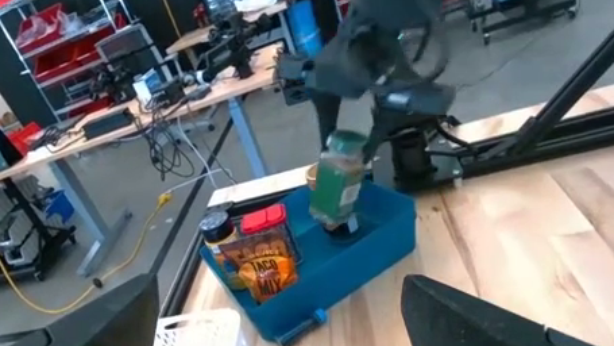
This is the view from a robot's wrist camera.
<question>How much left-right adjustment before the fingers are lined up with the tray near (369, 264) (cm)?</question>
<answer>Right: 14.1 centimeters.</answer>
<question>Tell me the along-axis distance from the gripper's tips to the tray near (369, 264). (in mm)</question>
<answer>About 388 millimeters.</answer>
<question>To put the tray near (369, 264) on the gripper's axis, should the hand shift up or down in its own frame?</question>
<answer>Down.</answer>
